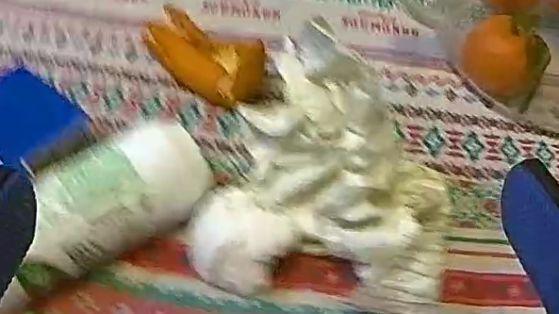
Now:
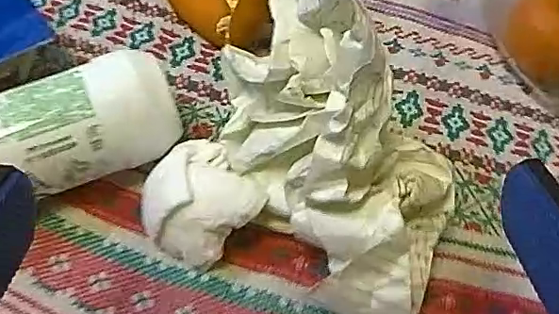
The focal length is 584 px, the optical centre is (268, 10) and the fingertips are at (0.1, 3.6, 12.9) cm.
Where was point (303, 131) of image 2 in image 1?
[325, 168]
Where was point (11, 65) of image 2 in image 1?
[50, 147]
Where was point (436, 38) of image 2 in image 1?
[405, 71]
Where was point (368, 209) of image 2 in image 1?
[389, 222]
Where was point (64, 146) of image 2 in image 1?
[120, 214]
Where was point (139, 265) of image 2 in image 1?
[196, 303]
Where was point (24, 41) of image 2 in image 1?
[58, 124]
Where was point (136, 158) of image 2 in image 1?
[179, 214]
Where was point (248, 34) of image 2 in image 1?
[250, 93]
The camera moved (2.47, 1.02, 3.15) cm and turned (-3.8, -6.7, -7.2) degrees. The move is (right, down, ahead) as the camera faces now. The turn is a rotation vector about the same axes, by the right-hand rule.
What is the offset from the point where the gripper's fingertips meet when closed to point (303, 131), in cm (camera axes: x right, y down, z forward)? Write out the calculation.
In image 1: (325, 168)
Lens distortion: small
Without the rotation = (325, 168) rotated by (3.8, 6.7, 7.2) degrees = (375, 140)
Parallax in x = 375 - 303 = 72 px
Pixels from centre = 375 - 268 = 107 px
Depth = (focal length * move right - pixels from centre * move ahead) / parallax = (584 * 2.47 - 107 * 3.15) / 72 = (1442.48 - 337.05) / 72 = 1105.43 / 72 = 15.4 cm
Right of the camera = (x - centre x) * depth / focal length = (303 - 268) * 15.4 / 584 = 0.9 cm
Down from the camera = (y - centre y) * depth / focal length = (131 - 10) * 15.4 / 584 = 3.2 cm
From the fingertips = (right, down, depth) - fingertips = (0.9, 3.2, 15.4) - (0.1, 3.6, 12.9) = (0.8, -0.4, 2.5) cm
Between the fingers? no
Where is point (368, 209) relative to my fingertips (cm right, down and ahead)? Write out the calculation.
In image 1: (389, 222)
Lens distortion: noticeable, but triangulation still works here
Without the rotation = (389, 222) rotated by (3.8, 6.7, 7.2) degrees = (433, 202)
Parallax in x = 433 - 368 = 65 px
Pixels from centre = 433 - 268 = 165 px
Depth = (focal length * move right - pixels from centre * move ahead) / parallax = (584 * 2.47 - 165 * 3.15) / 65 = (1442.48 - 519.75) / 65 = 922.73 / 65 = 14.2 cm
Right of the camera ~ 2.6 cm
Down from the camera ~ 5.1 cm
From the fingertips = (right, down, depth) - fingertips = (2.6, 5.1, 14.2) - (0.1, 3.6, 12.9) = (2.5, 1.5, 1.3) cm
Between the fingers? maybe
